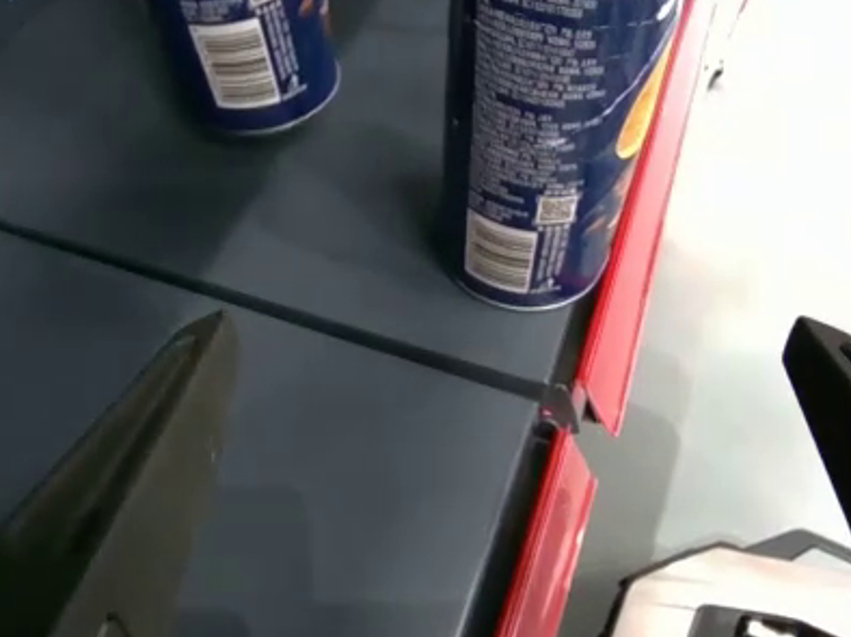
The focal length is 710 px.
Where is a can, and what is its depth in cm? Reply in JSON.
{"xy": [562, 33], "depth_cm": 17.7}
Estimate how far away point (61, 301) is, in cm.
27.2
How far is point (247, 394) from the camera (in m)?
0.253
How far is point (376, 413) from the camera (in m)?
0.249
